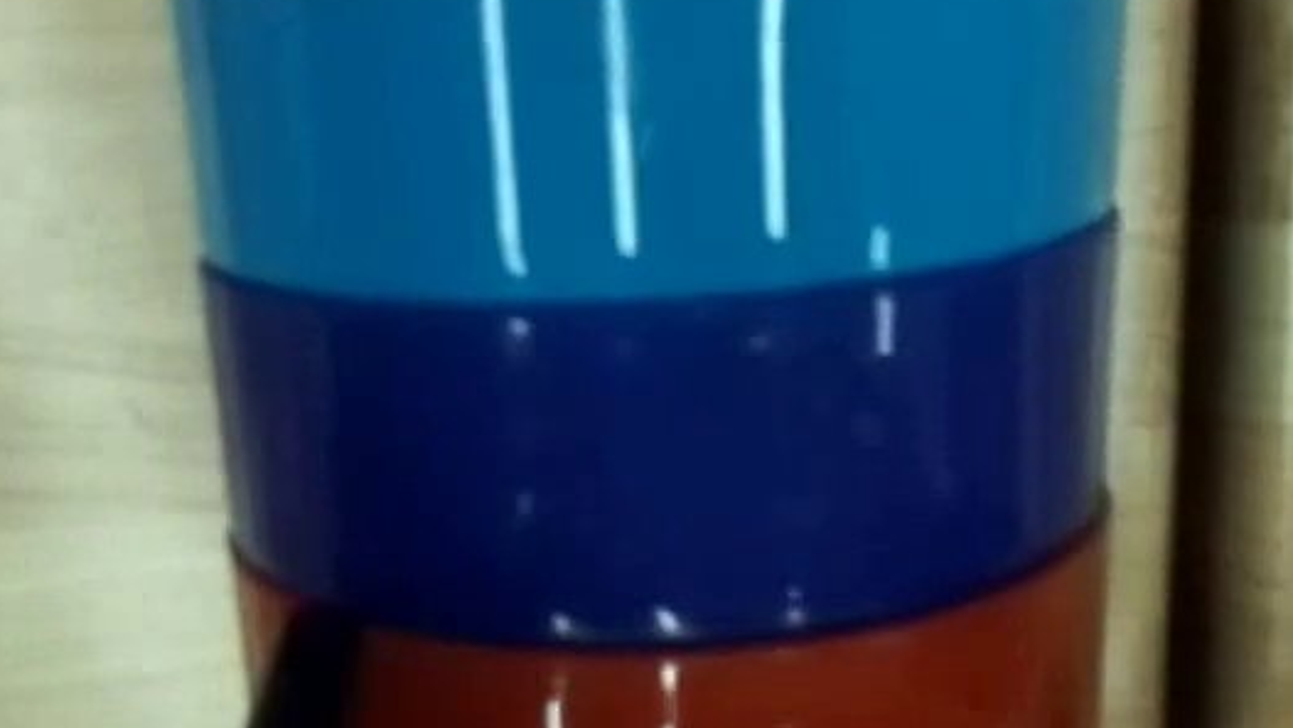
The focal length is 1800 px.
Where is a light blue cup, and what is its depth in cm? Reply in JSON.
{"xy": [748, 104], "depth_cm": 13.2}
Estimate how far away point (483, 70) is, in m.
0.133
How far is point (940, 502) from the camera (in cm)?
14.7
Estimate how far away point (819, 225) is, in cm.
13.6
